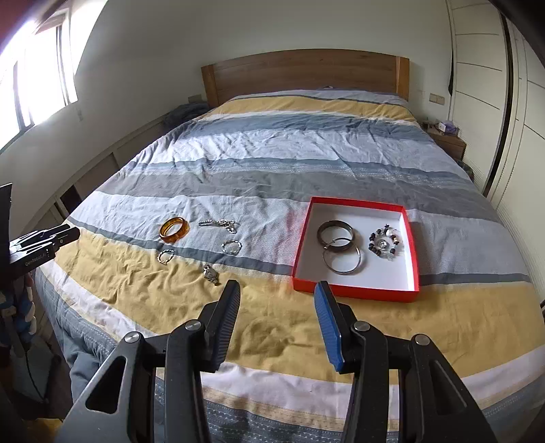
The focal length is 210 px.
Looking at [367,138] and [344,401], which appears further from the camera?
[367,138]

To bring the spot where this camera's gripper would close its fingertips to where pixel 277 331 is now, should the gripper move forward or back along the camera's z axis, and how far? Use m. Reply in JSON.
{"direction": "forward", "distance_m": 0.156}

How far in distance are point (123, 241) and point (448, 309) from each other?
2.435ft

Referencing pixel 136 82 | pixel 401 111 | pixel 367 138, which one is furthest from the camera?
pixel 136 82

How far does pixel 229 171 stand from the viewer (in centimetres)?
65.7

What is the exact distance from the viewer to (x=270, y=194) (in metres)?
0.527

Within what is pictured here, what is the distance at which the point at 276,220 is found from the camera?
0.450 metres

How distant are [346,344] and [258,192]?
1.597ft

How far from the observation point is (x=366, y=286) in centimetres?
31.7

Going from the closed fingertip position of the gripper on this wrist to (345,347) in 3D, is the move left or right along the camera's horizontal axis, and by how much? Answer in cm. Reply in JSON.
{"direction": "right", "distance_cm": 2.5}

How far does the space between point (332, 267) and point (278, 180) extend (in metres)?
0.315

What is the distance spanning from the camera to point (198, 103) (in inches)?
67.58

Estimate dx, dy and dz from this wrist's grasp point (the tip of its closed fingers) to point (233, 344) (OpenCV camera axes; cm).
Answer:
(-6.6, 12.8, 14.3)

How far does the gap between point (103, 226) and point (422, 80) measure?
233.9cm

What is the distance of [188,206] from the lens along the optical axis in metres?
0.520

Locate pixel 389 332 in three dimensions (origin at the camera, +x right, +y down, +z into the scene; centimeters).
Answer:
(15.8, 14.2, 24.2)

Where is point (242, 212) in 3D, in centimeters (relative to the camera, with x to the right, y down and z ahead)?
(-8.1, -4.7, 49.0)

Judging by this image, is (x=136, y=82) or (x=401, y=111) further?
(x=136, y=82)

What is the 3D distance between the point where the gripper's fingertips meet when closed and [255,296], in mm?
212

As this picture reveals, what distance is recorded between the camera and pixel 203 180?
63.8 centimetres

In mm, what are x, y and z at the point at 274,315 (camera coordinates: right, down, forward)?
(-4, 126, 301)

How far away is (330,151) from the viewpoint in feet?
2.280

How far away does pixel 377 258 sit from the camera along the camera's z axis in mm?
351

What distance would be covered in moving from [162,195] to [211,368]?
0.667 meters

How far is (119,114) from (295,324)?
192.8 centimetres

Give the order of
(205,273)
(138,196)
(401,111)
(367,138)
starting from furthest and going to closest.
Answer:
(401,111), (367,138), (138,196), (205,273)

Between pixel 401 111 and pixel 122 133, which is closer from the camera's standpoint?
pixel 401 111
